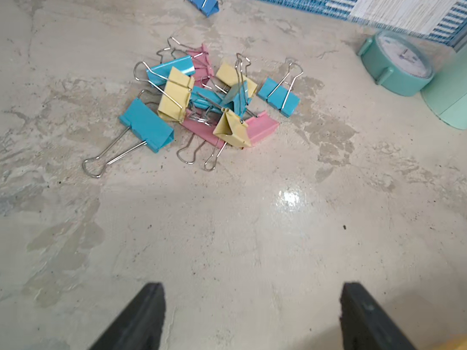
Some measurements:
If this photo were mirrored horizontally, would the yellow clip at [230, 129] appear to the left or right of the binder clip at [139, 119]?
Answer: left
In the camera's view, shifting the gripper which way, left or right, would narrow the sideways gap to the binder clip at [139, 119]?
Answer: left
